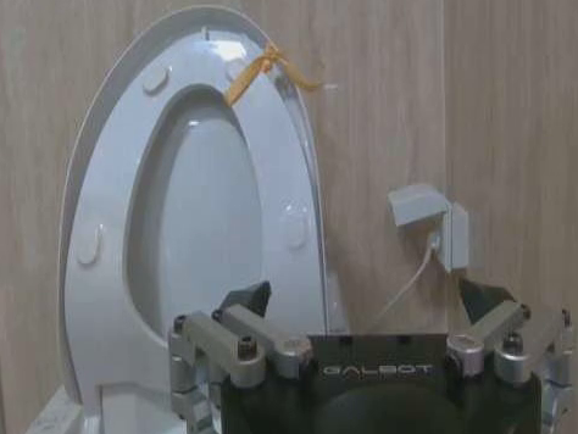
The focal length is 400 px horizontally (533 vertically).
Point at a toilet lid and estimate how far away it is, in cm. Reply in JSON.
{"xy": [192, 202], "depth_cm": 62.6}
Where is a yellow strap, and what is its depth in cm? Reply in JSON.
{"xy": [272, 56], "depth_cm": 60.5}
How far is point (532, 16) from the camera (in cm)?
54.9
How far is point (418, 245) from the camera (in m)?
0.949
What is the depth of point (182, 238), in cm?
62.4
